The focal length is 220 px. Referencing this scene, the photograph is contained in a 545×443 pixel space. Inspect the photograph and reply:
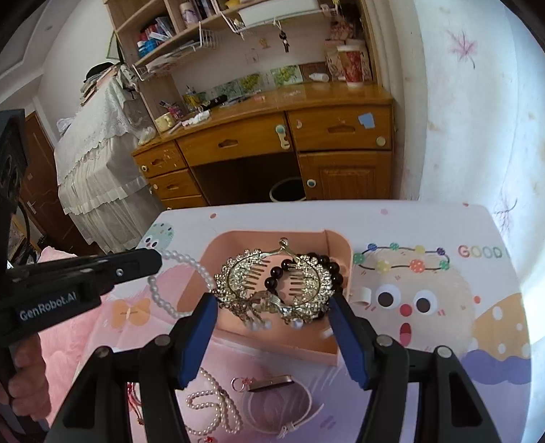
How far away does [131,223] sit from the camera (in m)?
1.243

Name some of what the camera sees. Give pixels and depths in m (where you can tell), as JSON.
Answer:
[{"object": "tray", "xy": [339, 243], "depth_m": 0.230}, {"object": "white bangle", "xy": [279, 398]}, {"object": "gold hair comb", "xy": [268, 283]}, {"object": "pearl necklace", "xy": [214, 405]}, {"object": "red cord", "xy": [131, 398]}]

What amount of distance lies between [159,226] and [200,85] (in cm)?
112.5

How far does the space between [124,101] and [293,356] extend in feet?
4.481

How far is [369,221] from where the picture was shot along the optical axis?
0.289 metres

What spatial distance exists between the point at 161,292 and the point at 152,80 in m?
1.263

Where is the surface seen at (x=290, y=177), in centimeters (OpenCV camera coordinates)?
(10.4, -25.5, 125.0)

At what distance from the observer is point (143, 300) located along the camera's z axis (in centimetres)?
29.3

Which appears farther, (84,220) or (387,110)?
(84,220)

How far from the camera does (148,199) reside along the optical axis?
1170 mm

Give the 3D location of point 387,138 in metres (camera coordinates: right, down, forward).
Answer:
(0.362, -0.271, 0.601)

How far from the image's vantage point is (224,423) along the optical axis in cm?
14.4

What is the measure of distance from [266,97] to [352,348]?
0.943 metres

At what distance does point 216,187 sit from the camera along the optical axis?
43.60 inches

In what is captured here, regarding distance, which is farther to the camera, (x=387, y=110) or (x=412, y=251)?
(x=387, y=110)

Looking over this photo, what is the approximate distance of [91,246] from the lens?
1891 millimetres

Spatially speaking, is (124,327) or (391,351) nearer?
(391,351)

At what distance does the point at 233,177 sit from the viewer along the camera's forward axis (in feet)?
4.012
